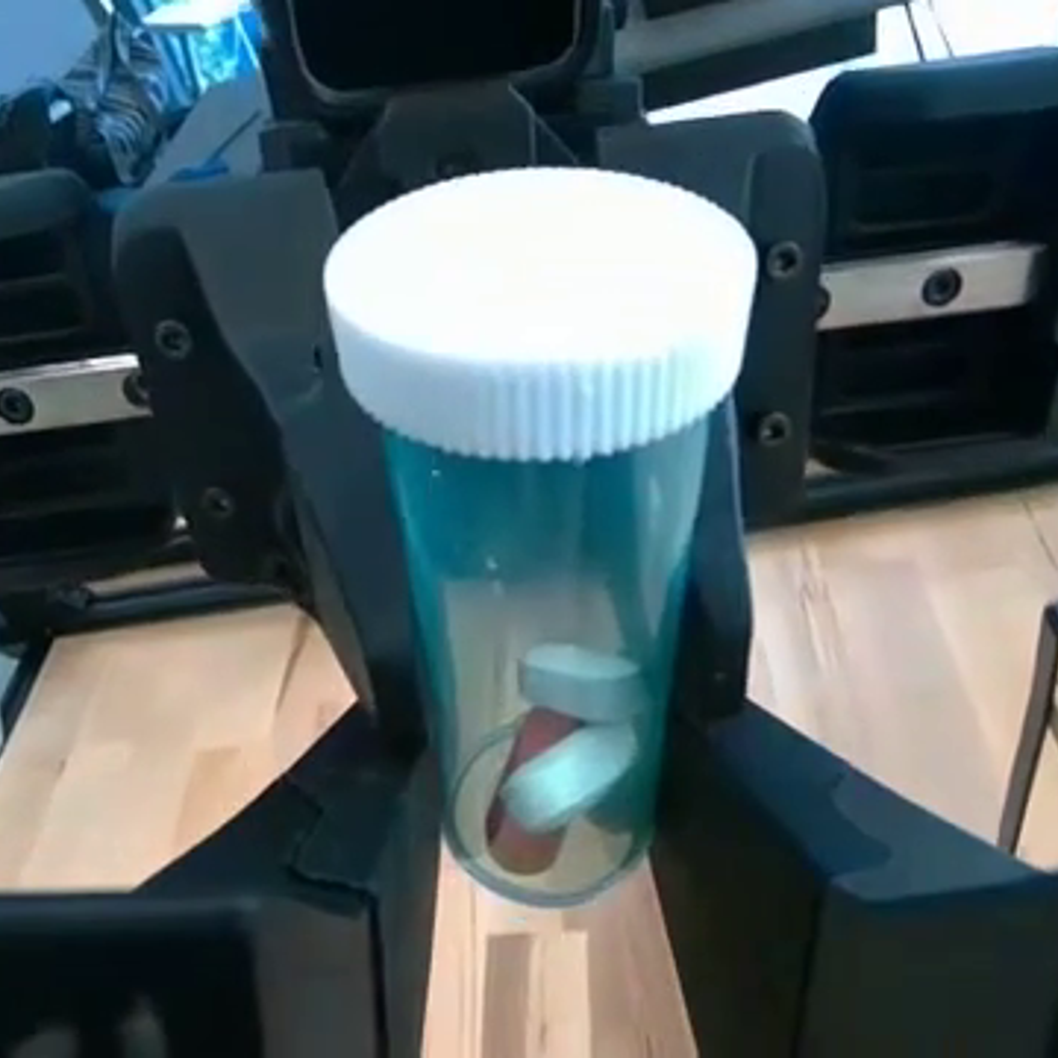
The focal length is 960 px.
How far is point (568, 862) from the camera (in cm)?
9.0
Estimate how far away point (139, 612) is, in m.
0.63
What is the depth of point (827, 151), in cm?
13.9
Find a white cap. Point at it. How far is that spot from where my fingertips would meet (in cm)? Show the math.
Where the fingertips would meet: pixel (543, 691), depth ≈ 10.9 cm
White cap: pixel (539, 289), depth ≈ 6.4 cm
Forward = object depth - fingertip depth = 6.4 - 10.9 = -4.5 cm
Right of the fingertips ≈ -0.5 cm
Down from the fingertips ≈ -3.5 cm
Distance = √(forward² + right² + down²) = √((-4.5)² + (-0.5)² + (-3.5)²) = 5.7 cm
